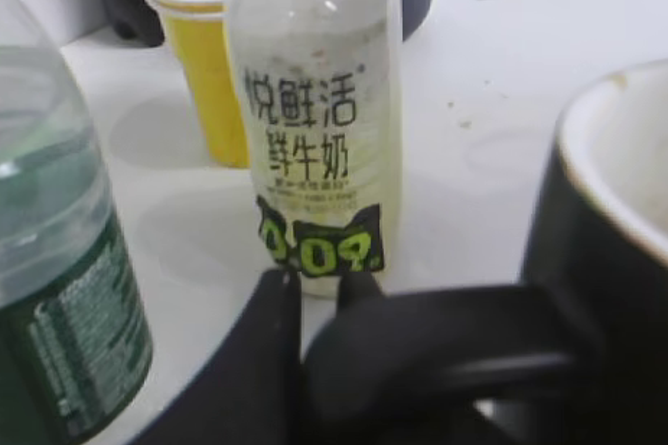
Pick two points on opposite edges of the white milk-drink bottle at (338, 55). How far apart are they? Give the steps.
Physical size ~ 5.0 cm
Edges: (230, 64), (398, 51)
Size in pixels = sqrt((398 - 230)**2 + (64 - 51)**2) = 169 px
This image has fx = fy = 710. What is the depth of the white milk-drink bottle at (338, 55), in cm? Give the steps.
Distance = focal length * physical size / size in pixels = 710 * 5.0 / 169 = 21.0 cm
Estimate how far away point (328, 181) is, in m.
0.218
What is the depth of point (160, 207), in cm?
30.3
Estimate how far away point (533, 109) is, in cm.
34.1
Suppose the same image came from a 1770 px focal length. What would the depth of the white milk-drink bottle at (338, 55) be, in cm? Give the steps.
Distance = focal length * physical size / size in pixels = 1770 * 5.0 / 169 = 52.4 cm
